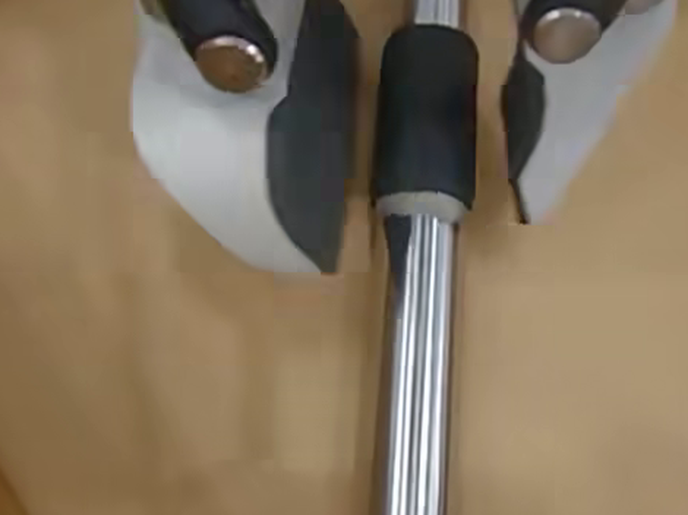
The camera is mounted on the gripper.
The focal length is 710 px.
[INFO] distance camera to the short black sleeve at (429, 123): 12.3 centimetres
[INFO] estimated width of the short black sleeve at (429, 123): 1.8 centimetres
